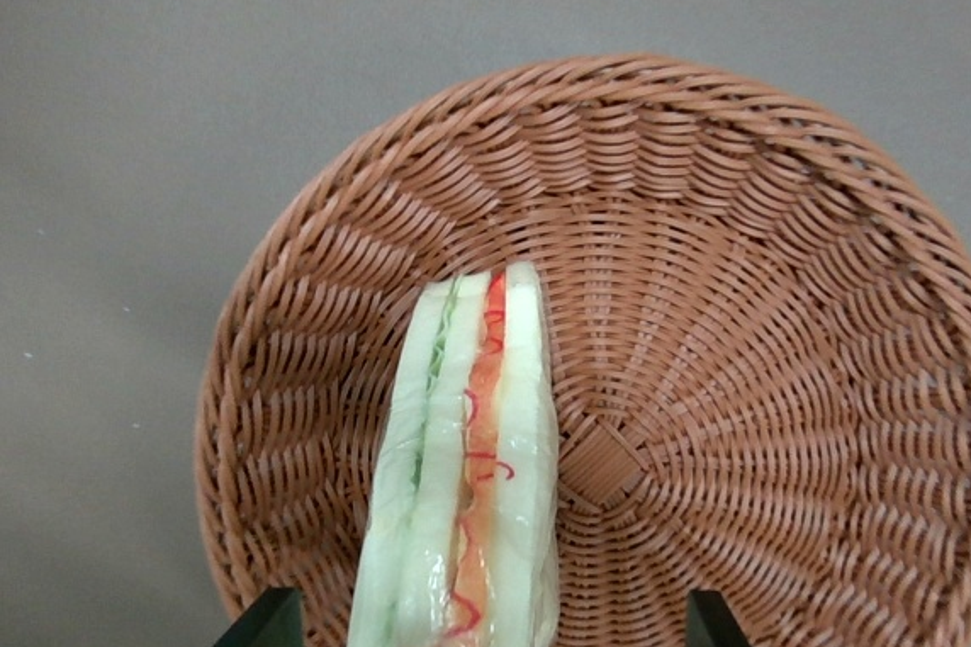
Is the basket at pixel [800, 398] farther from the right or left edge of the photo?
left
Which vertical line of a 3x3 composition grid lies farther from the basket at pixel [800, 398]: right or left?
left
